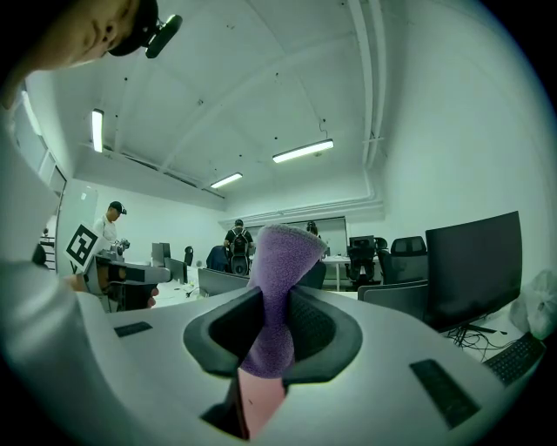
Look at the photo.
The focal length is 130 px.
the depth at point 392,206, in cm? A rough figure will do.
219 centimeters
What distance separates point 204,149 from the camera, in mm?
2838 millimeters
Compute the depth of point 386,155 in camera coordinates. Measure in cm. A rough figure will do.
199 centimeters
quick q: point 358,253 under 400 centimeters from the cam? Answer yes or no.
Yes
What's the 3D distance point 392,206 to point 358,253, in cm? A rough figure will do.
124 centimeters
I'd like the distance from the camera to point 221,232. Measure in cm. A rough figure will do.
500 centimeters
